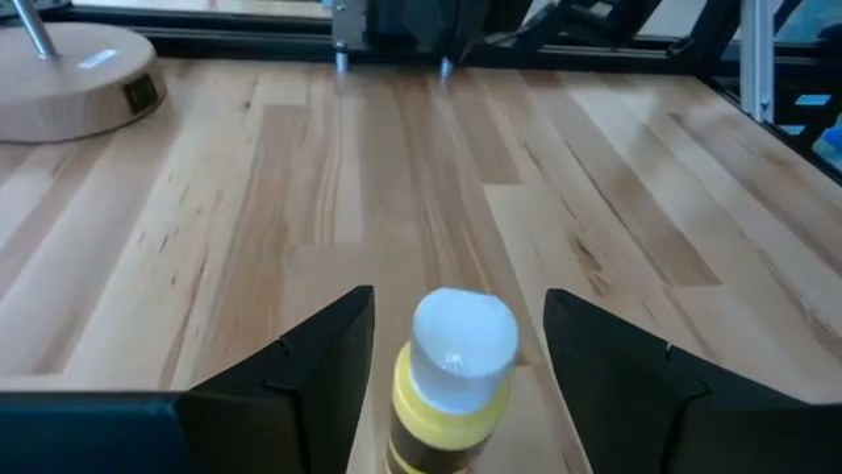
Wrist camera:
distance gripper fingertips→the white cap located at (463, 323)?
The white cap located at (463, 323) is 0.3 cm away.

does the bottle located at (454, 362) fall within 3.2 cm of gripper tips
yes

